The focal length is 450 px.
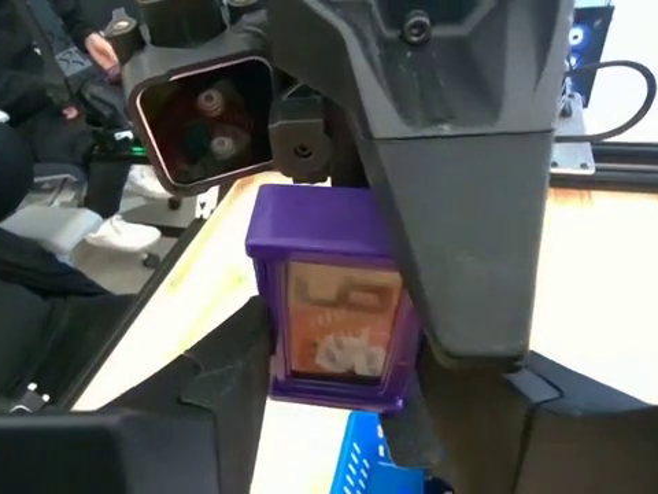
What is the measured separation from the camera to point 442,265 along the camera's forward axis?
0.066 m

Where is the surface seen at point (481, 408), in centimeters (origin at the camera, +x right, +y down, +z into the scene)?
(2.4, 2.6, 7.3)

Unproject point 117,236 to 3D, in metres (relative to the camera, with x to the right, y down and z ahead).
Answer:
(-0.798, -0.039, 1.641)

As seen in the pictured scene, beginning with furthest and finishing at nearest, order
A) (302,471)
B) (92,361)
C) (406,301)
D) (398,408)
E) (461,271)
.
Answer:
(92,361), (302,471), (398,408), (406,301), (461,271)

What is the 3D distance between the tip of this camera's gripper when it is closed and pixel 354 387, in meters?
0.018

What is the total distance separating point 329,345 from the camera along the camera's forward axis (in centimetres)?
10.1

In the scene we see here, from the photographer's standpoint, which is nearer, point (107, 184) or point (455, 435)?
point (455, 435)

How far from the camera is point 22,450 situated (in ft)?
0.111

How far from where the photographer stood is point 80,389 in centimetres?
41.3

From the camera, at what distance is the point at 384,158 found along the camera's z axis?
70 millimetres

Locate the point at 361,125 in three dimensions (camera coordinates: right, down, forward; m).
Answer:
(0.005, -0.020, 0.074)

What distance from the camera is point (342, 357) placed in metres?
0.103

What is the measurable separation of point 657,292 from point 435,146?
0.434 meters

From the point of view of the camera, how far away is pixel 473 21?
7.8 cm

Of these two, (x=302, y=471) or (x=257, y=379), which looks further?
(x=302, y=471)

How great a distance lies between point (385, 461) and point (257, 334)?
0.270 m

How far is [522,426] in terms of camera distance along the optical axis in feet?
0.204

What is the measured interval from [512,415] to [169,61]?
12.2 centimetres

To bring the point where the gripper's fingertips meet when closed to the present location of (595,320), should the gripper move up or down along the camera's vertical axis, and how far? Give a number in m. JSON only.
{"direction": "down", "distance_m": 0.045}

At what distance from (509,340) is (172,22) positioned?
4.85 inches

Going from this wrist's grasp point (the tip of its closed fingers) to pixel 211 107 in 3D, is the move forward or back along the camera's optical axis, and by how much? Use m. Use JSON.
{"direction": "forward", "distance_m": 0.029}

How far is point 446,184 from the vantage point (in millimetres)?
69

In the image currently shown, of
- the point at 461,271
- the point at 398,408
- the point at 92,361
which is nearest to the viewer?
the point at 461,271

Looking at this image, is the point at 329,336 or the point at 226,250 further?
the point at 226,250

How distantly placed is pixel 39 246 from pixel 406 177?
0.750 meters

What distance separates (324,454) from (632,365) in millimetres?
251

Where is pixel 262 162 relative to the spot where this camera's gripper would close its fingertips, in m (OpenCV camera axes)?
(-0.029, -0.048, 0.052)
